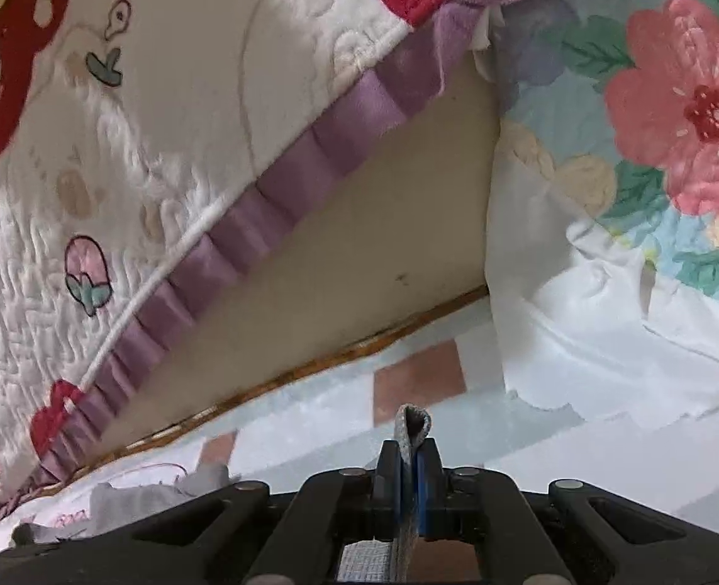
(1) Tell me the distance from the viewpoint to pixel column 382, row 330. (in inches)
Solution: 16.0
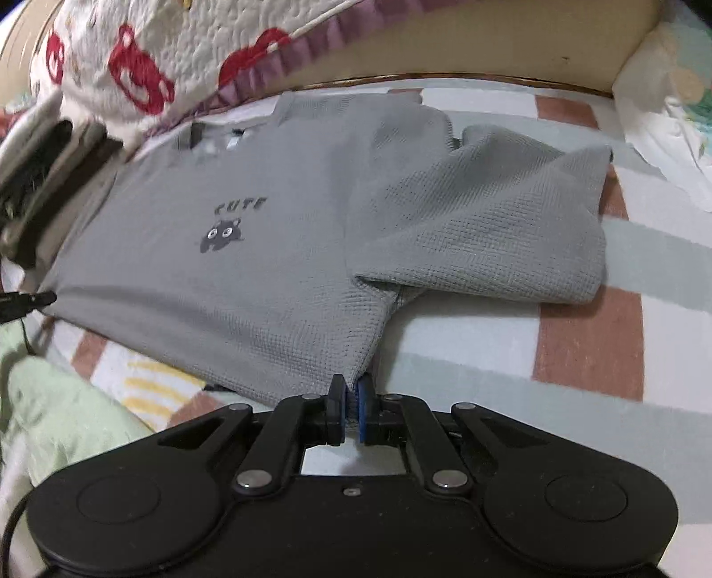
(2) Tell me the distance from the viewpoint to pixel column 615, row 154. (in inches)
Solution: 7.8
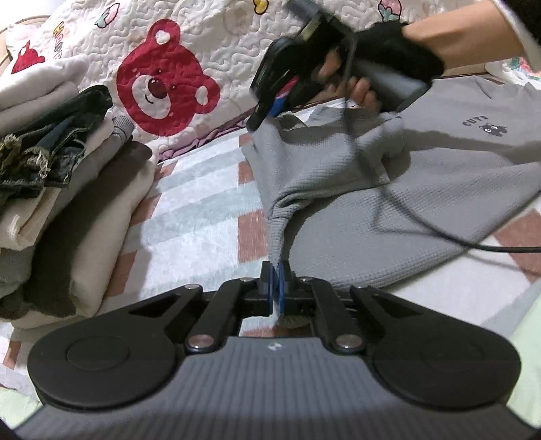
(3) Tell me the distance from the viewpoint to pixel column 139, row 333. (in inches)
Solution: 2.4
